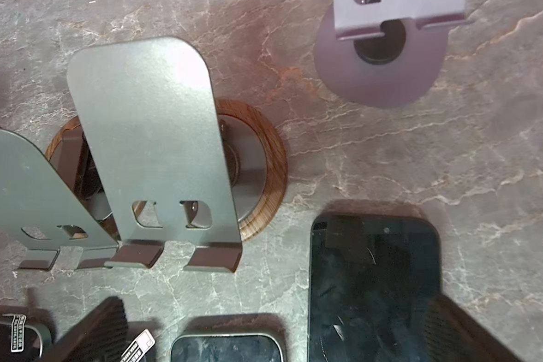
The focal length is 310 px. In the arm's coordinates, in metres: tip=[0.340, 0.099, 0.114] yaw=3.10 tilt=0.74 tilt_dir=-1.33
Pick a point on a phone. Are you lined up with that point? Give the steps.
Phone: pixel (376, 278)
Going straight down, the gripper lands at: (307, 269)
Gap right in the picture ~ 0.038 m
Gap up in the picture ~ -0.003 m
Picture right, in the arm's axes = (cos(yaw), sin(yaw)) = (cos(3.10), sin(3.10)) = (-0.999, 0.042)
Picture up, in the arm's axes = (-sin(yaw), cos(yaw)) = (-0.042, -0.999)
Move = gap right * picture right + gap up * picture up = 0.038 * (-0.999, 0.042) + (-0.003) * (-0.042, -0.999) = (-0.038, 0.005) m
Target = tip + move = (0.340, 0.099) + (-0.038, 0.005) = (0.302, 0.104) m
Length of the move = sqrt((-0.038)**2 + 0.005**2) = 0.038 m
Lined up (within 0.02 m)? 0.038 >= 0.02, so no
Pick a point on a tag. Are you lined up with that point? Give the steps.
Tag: pixel (19, 318)
Going straight down, the gripper lands at: (307, 269)
Gap right in the picture ~ -0.199 m
Gap up in the picture ~ -0.034 m
Picture right, in the arm's axes = (cos(yaw), sin(yaw)) = (cos(3.10), sin(3.10)) = (-0.999, 0.042)
Picture up, in the arm's axes = (-sin(yaw), cos(yaw)) = (-0.042, -0.999)
Move = gap right * picture right + gap up * picture up = -0.199 * (-0.999, 0.042) + (-0.034) * (-0.042, -0.999) = (0.200, 0.026) m
Target = tip + move = (0.340, 0.099) + (0.200, 0.026) = (0.540, 0.125) m
Length of the move = sqrt(0.200**2 + 0.026**2) = 0.202 m
Lined up (within 0.02 m)? 0.202 >= 0.02, so no
